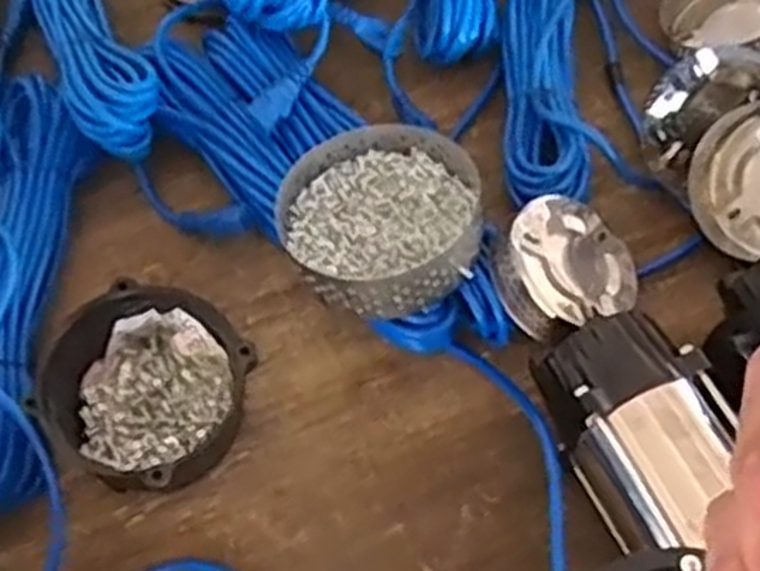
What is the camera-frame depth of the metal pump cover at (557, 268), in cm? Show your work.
Opposite edges: (496, 288), (626, 246)
True span across the view ≈ 9.3 cm
Span in pixels = √((626 - 496)² + (288 - 246)²) = 137 px
Focal length ≈ 990 px
Depth = focal length · true span / span in pixels = 990 · 9.3 / 137 = 67.2 cm
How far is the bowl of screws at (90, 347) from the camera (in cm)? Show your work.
Opposite edges: (35, 386), (246, 386)
True span across the view ≈ 13.9 cm
Span in pixels = 246 - 35 = 211 px
Depth = focal length · true span / span in pixels = 990 · 13.9 / 211 = 65.2 cm
